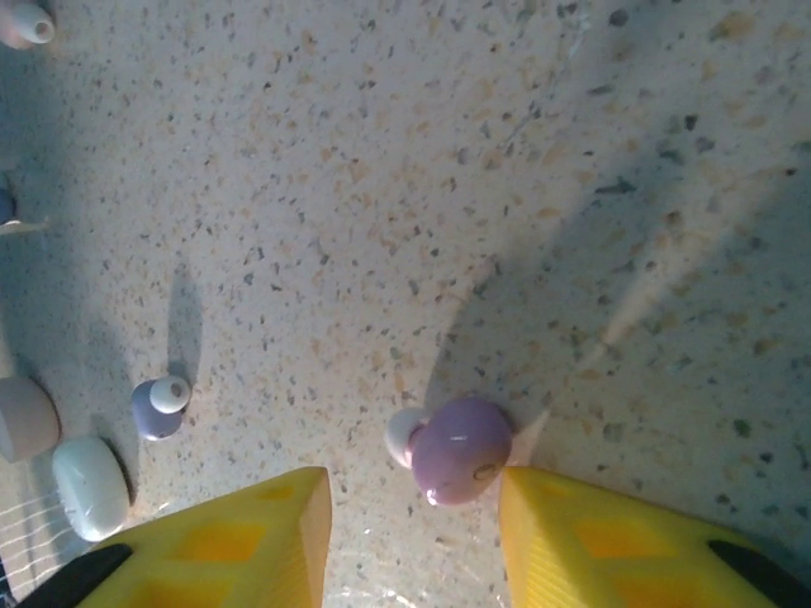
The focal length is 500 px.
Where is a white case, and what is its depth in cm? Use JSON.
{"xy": [91, 485], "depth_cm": 21.7}
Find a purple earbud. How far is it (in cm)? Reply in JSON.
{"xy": [458, 449], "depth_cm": 8.9}
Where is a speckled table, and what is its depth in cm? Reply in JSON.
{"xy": [507, 191], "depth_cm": 8.3}
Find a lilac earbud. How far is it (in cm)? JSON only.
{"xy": [157, 409], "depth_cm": 16.6}
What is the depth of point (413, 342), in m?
0.10
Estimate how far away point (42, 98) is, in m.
0.20
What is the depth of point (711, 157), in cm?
6.4
